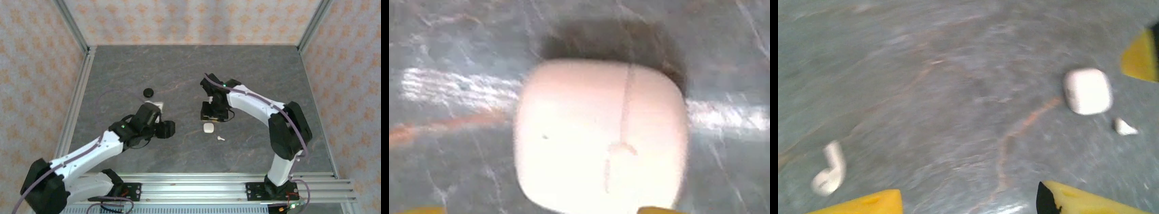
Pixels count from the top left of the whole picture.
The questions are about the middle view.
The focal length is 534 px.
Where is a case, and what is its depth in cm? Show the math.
Location: (600, 142)
Opposite edges: (514, 129), (686, 155)
Apparent span = √((686 − 514)² + (155 − 129)²) = 174 px
Actual span ≈ 4.4 cm
Distance = focal length × actual span ÷ apparent span = 534 × 4.4 ÷ 174 = 13.5 cm
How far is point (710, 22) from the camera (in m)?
0.135
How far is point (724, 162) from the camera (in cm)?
14.9
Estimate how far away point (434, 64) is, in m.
0.159
